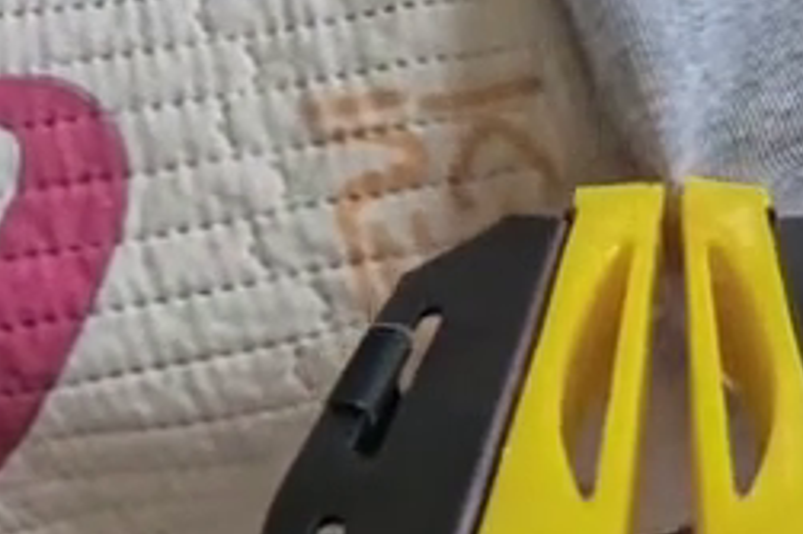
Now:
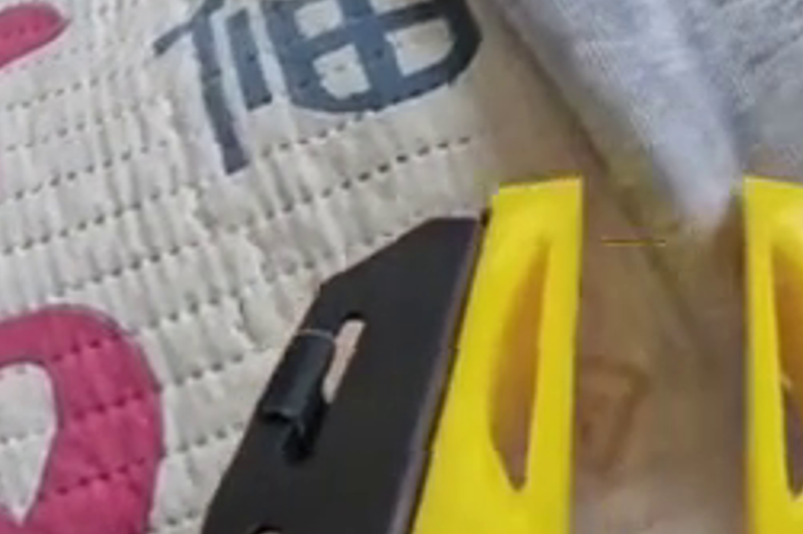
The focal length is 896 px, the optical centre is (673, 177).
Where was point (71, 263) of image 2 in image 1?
[62, 39]
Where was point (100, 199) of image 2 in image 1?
out of view
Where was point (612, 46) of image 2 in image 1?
out of view
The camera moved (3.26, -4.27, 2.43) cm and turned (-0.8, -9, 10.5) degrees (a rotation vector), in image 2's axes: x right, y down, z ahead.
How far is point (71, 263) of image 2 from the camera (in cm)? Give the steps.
Match in image 1: (62, 39)
Lens distortion: too large to triangulate
Depth ≈ 24.7 cm
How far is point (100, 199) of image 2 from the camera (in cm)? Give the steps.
Match in image 1: out of view, so can't triangulate
Depth ≈ 25.8 cm
